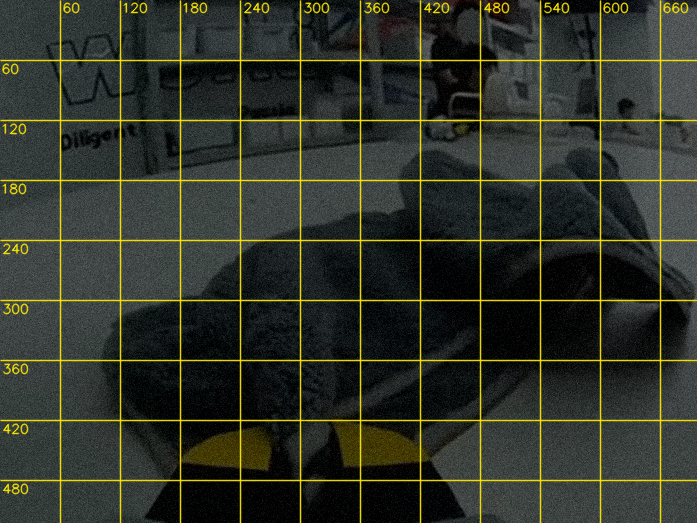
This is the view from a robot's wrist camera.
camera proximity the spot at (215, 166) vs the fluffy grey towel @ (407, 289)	fluffy grey towel @ (407, 289)
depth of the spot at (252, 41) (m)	2.2
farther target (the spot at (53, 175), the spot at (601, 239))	spot at (53, 175)
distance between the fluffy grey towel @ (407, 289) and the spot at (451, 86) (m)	2.7
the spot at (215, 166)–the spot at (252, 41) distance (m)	1.7
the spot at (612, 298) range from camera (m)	0.2
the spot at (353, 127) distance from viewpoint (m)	2.9
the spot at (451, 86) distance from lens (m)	2.5
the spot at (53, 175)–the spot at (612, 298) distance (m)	2.7
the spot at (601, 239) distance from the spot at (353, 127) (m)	3.0
